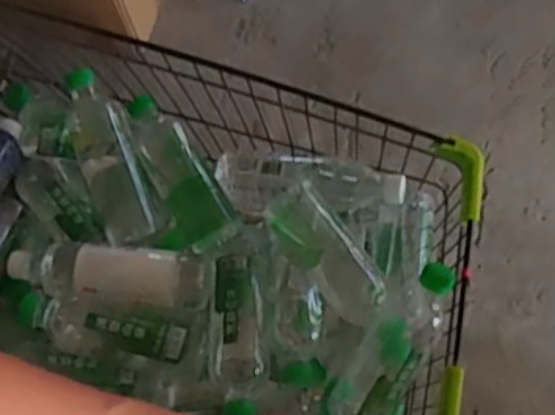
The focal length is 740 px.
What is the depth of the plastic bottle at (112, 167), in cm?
85.5
